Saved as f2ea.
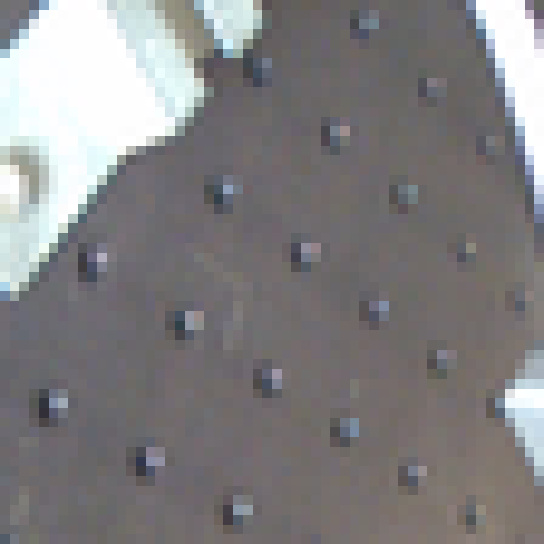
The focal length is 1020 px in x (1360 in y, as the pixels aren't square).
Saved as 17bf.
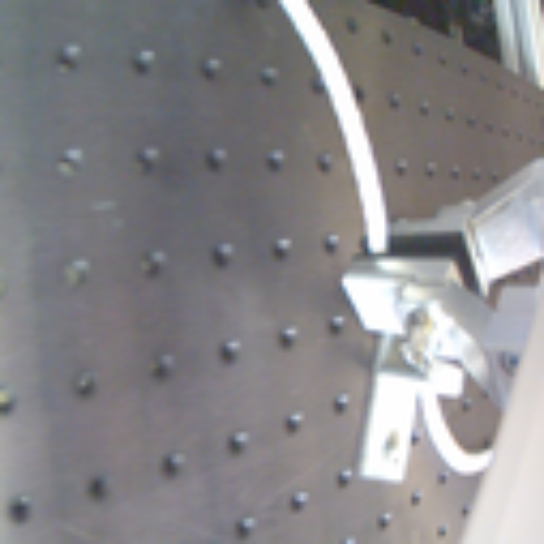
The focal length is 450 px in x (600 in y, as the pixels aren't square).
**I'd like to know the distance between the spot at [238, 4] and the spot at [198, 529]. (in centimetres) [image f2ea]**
8.6 cm

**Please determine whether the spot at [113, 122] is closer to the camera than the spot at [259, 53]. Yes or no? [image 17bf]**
yes

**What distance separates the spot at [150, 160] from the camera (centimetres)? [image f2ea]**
22.0 cm

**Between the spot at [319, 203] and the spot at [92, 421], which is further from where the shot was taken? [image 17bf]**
the spot at [319, 203]

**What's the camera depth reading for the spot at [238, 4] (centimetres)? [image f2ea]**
20.1 cm

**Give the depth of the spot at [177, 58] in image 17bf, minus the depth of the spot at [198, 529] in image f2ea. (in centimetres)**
-8.3 cm

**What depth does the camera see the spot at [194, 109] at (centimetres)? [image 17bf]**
14.3 cm

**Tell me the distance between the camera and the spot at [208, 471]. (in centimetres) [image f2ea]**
22.5 cm

